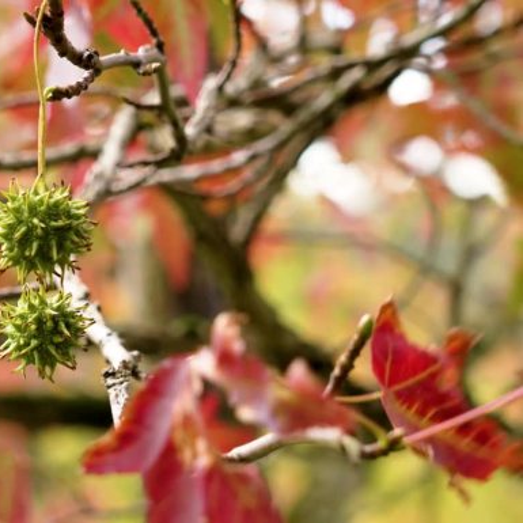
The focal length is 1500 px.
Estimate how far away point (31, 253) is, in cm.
42.9
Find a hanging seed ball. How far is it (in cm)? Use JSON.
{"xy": [38, 228], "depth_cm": 42.7}
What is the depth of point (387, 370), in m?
0.413
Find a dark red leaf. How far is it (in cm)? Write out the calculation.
Location: (434, 398)
Edge pixels: (376, 319), (489, 476)
Size in the image = √((489 − 376)² + (476 − 319)²) = 193 px
True size ≈ 5.3 cm
Distance = focal length × true size ÷ size in the image = 1500 × 5.3 ÷ 193 = 41.2 cm
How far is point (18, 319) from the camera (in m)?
0.430
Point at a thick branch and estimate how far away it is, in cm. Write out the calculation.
Location: (107, 348)
Edge pixels: (75, 275), (118, 424)
Size in the image = √((118 − 75)² + (424 − 275)²) = 155 px
True size ≈ 4.3 cm
Distance = focal length × true size ÷ size in the image = 1500 × 4.3 ÷ 155 = 41.6 cm
